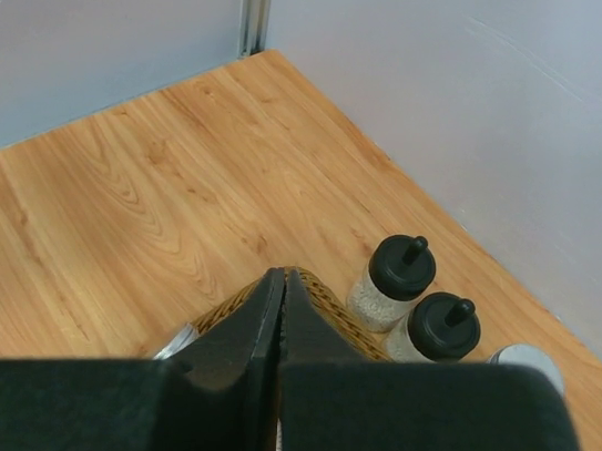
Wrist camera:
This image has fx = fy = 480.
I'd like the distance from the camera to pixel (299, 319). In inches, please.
Roughly 4.0 inches.
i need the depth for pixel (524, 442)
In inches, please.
Roughly 1.2 inches.
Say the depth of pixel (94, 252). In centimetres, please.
Roughly 53.0 centimetres.
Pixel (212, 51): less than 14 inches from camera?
No.
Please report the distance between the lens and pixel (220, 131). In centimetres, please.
Roughly 65.9 centimetres.
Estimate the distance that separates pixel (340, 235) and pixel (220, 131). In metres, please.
Roughly 0.224 metres.
